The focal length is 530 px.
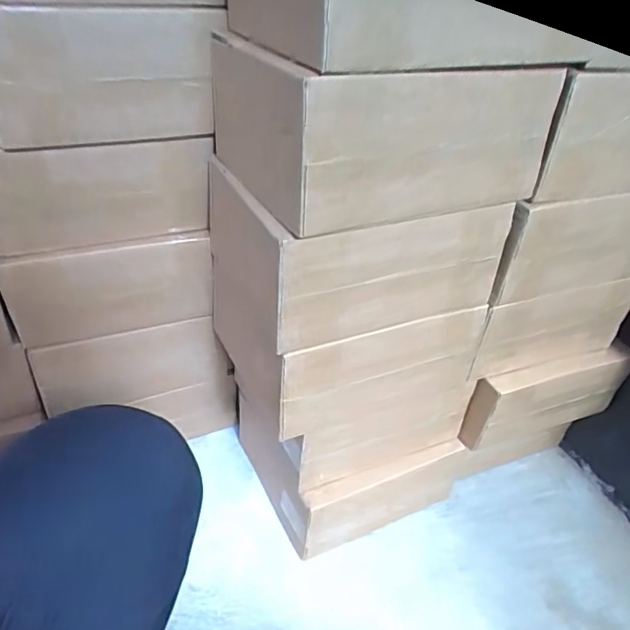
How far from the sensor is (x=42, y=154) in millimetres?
540

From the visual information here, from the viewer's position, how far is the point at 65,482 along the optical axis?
0.336 m

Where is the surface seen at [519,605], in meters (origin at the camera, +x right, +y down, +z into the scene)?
(0.279, 0.397, 0.729)

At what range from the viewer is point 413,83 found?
405 mm

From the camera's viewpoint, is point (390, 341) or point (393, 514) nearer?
point (390, 341)

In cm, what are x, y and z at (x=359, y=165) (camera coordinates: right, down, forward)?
(3.6, -11.9, 42.5)

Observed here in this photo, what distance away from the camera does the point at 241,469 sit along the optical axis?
841 millimetres

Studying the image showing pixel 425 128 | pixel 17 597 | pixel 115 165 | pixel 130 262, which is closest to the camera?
pixel 17 597

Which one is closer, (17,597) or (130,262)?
(17,597)

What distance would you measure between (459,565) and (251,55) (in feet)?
2.286

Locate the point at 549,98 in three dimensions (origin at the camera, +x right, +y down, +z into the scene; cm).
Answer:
(21.1, -19.4, 48.0)

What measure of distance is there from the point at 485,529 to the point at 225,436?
1.405 ft

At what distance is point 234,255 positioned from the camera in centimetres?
65.8

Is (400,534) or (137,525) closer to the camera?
(137,525)

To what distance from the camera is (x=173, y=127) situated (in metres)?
0.564

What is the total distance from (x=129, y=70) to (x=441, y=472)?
0.630 meters

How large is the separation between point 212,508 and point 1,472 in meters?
0.448

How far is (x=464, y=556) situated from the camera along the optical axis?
2.519 ft

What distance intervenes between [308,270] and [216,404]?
0.440 meters

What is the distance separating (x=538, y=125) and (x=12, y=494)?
0.510 metres

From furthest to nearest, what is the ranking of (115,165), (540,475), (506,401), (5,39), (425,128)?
(540,475) → (506,401) → (115,165) → (5,39) → (425,128)

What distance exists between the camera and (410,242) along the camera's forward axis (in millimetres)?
500

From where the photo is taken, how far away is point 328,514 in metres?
0.695
